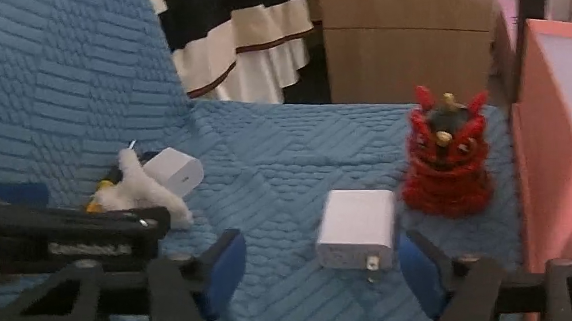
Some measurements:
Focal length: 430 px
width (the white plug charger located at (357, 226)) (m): 0.054
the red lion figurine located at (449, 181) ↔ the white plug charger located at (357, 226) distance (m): 0.079
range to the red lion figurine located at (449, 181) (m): 0.315
